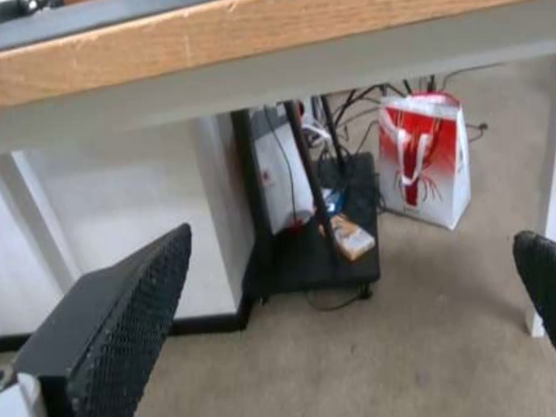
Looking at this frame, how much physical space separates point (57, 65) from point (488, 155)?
165.2 cm

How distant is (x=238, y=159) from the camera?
4.127 ft

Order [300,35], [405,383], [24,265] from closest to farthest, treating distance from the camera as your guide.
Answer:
[300,35] < [405,383] < [24,265]

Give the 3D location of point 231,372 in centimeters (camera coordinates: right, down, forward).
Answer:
(-12.2, 33.4, 108.6)

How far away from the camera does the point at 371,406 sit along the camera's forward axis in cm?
89.0

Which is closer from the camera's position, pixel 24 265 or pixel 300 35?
pixel 300 35

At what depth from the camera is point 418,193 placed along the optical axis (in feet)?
4.442

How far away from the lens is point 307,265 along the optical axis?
47.34 inches

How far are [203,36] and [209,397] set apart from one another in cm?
95.3

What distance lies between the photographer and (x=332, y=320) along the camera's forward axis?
1.116m

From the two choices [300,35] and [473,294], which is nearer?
[300,35]

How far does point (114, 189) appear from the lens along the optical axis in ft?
3.659

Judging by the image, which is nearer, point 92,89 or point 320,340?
point 92,89

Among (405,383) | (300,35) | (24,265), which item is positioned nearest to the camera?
(300,35)

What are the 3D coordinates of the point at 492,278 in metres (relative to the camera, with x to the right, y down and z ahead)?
(0.615, 0.149, 1.074)

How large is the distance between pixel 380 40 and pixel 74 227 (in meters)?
1.171

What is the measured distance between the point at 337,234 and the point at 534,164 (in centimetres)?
83.3

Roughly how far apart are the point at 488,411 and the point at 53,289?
1228 millimetres

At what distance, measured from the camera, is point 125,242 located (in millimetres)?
1179

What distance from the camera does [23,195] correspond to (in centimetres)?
111.9

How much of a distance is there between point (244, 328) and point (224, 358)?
9.4 cm

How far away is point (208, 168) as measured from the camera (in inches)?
42.84

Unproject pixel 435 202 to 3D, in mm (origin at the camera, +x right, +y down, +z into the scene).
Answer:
(540, -17, 1313)
